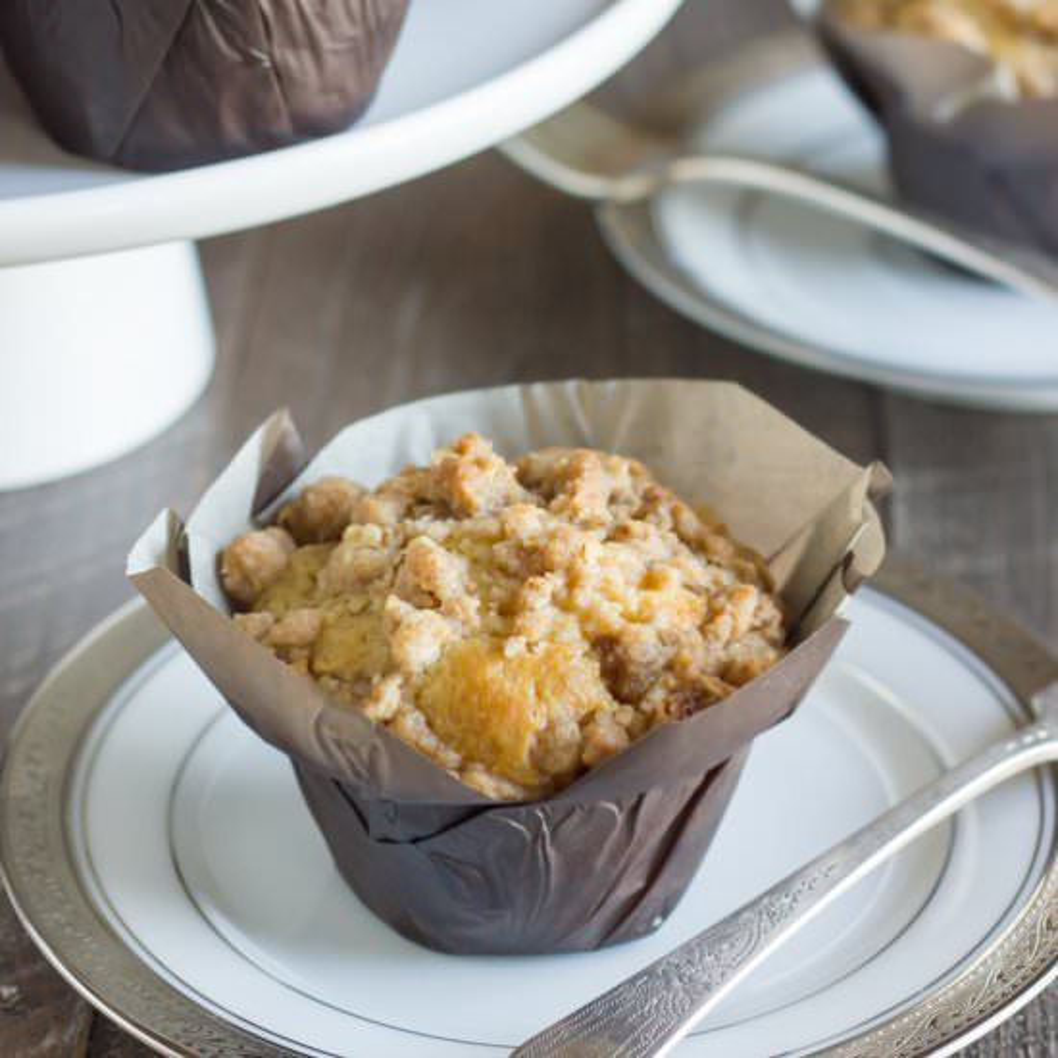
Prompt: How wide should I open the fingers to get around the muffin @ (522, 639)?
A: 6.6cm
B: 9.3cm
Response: B

